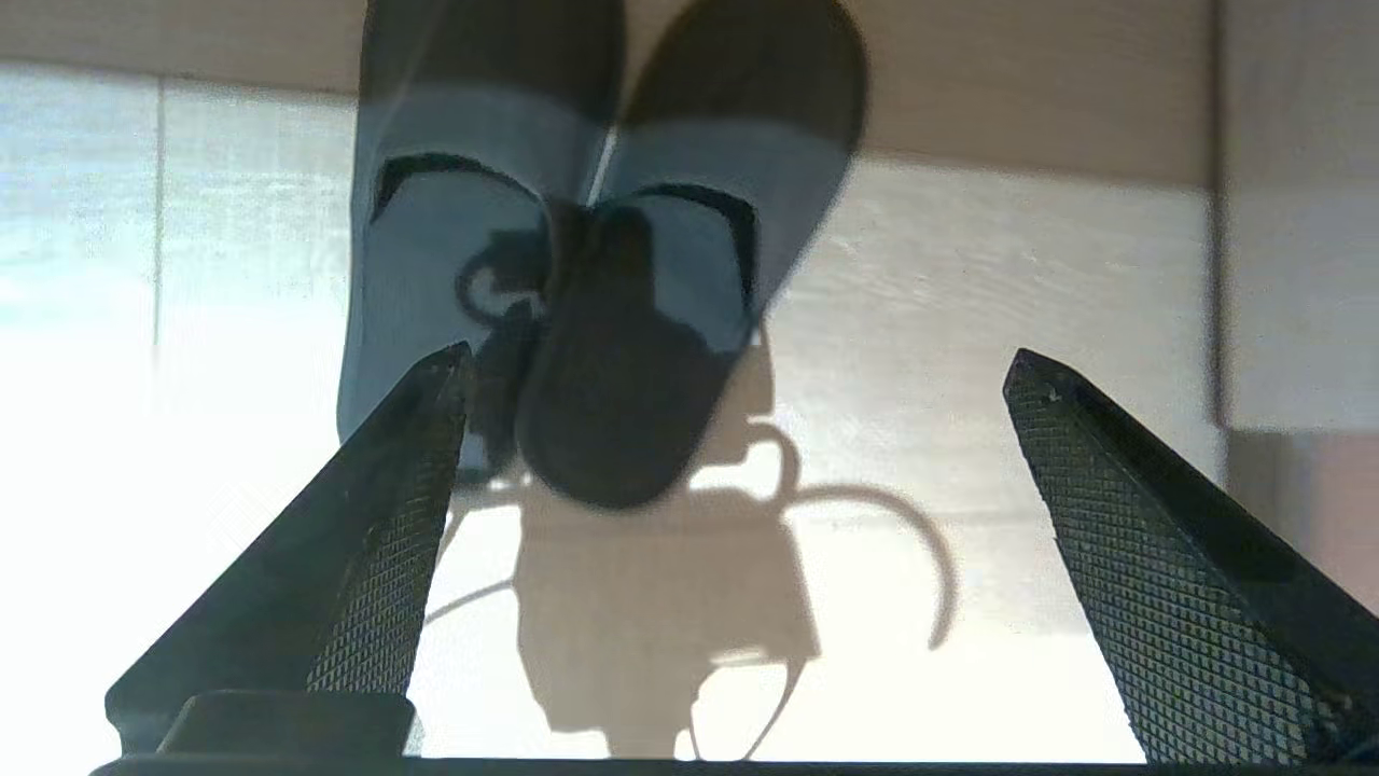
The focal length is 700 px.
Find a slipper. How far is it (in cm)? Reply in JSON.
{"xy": [739, 130], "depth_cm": 32.1}
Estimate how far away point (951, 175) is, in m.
0.371
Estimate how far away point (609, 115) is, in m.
0.321
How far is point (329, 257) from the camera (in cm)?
29.6
